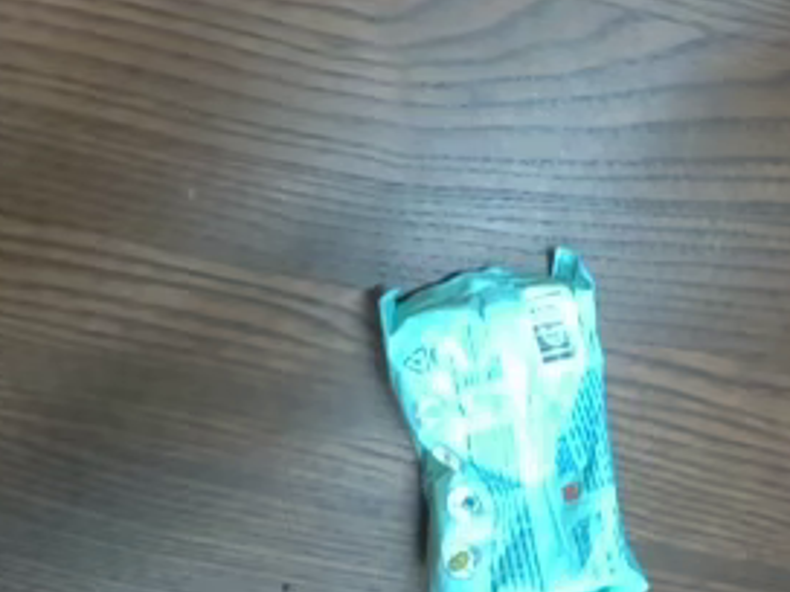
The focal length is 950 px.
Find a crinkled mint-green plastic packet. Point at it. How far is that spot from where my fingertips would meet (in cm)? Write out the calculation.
Where the fingertips would meet: at (368, 556), depth ≈ 9.5 cm
Crinkled mint-green plastic packet: at (486, 335), depth ≈ 32.0 cm
Forward = object depth - fingertip depth = 32.0 - 9.5 = 22.5 cm
Right of the fingertips ≈ 3.8 cm
Down from the fingertips ≈ 0.4 cm
Straight-line distance = √(forward² + right² + down²) = √(22.5² + 3.8² + 0.4²) = 22.8 cm
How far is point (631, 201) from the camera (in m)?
0.35
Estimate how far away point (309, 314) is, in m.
0.34
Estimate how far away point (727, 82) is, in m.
0.35
